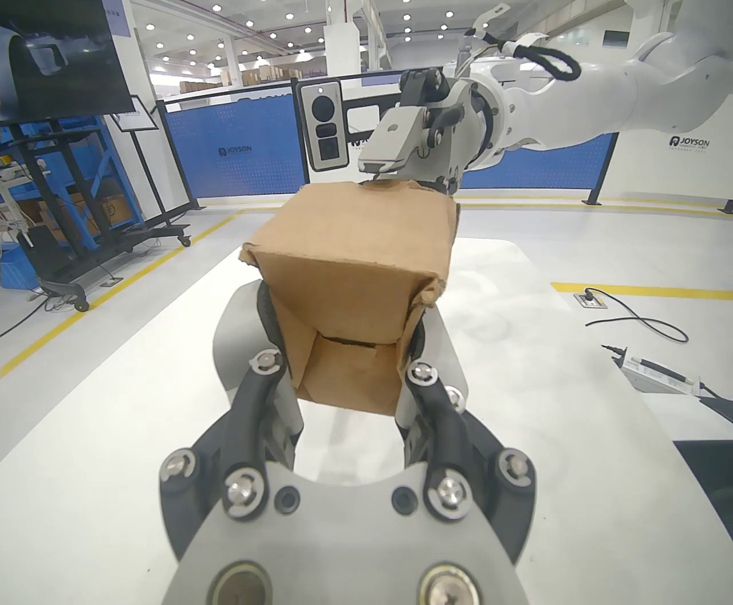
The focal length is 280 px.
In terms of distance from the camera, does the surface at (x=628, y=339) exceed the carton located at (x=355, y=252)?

Yes.

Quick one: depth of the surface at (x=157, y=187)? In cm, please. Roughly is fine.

About 280cm.

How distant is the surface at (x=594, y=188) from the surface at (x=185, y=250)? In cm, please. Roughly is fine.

About 375cm.

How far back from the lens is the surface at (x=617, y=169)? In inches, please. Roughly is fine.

About 93in.

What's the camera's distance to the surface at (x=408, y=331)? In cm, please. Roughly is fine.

About 11cm.

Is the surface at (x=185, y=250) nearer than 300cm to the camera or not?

Yes.

